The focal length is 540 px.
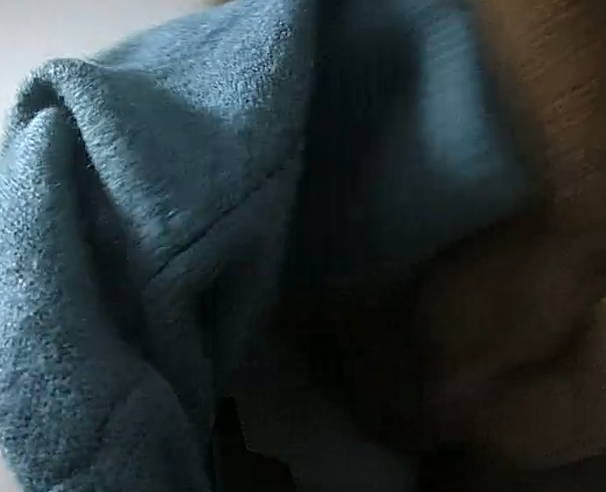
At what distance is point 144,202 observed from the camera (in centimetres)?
7.5

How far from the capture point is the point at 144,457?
0.211 feet

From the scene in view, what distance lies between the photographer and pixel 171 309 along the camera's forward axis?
75 millimetres

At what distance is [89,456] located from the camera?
0.194 feet

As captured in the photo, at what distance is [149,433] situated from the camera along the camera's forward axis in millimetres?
66

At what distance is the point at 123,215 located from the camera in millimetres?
74

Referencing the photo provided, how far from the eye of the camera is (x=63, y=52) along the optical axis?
230.3 centimetres

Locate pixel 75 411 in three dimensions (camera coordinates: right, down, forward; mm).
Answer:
(-28, 21, 60)

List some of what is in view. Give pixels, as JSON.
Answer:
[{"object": "brown fleece garment", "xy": [596, 116]}]

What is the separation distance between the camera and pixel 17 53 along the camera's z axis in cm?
224.6
